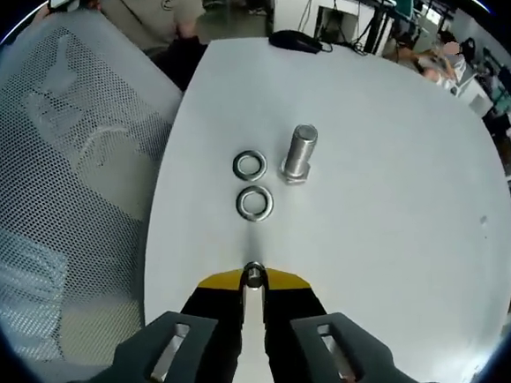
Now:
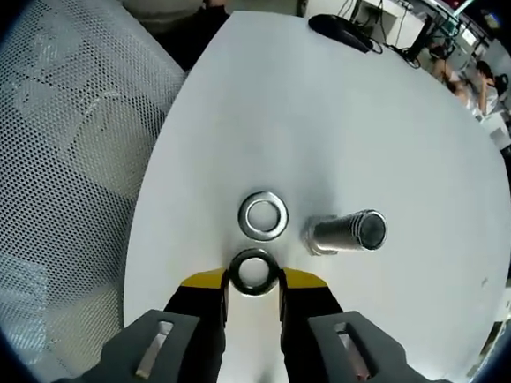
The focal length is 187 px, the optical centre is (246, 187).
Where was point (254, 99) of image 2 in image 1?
[235, 100]
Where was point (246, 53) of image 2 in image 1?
[225, 72]
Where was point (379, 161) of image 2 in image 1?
[332, 124]
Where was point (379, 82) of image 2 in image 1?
[329, 73]
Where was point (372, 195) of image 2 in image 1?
[331, 145]
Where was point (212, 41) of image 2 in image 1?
[198, 67]
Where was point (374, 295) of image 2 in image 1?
[358, 218]
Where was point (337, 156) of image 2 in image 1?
[298, 125]
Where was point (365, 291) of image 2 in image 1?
[348, 215]
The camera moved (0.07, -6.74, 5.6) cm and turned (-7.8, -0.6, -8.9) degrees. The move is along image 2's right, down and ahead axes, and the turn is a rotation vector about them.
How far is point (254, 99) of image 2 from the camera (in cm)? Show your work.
Same point in image 1: (235, 100)
Lens distortion: too large to triangulate
Estimated depth ≈ 16.5 cm
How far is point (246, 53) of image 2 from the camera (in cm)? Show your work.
Same point in image 1: (225, 72)
Lens distortion: too large to triangulate
Estimated depth ≈ 18.7 cm
